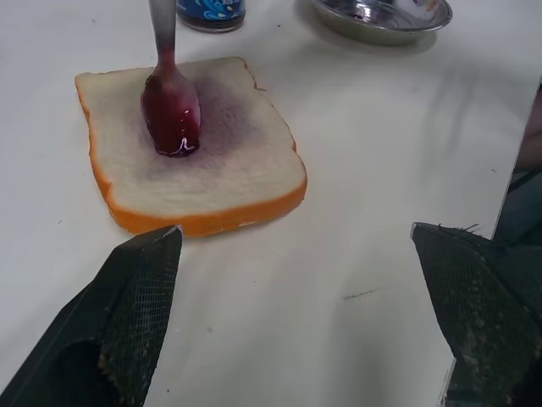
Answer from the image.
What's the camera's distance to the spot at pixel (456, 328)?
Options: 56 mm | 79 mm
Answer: 79 mm
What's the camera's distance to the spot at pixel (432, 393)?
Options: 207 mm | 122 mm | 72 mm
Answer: 122 mm
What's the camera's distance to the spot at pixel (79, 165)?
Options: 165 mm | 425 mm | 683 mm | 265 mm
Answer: 165 mm
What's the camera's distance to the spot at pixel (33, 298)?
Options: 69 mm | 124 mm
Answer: 124 mm
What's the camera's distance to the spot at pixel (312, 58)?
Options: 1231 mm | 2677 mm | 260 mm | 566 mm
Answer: 260 mm
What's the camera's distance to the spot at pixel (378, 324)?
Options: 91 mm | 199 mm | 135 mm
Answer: 135 mm
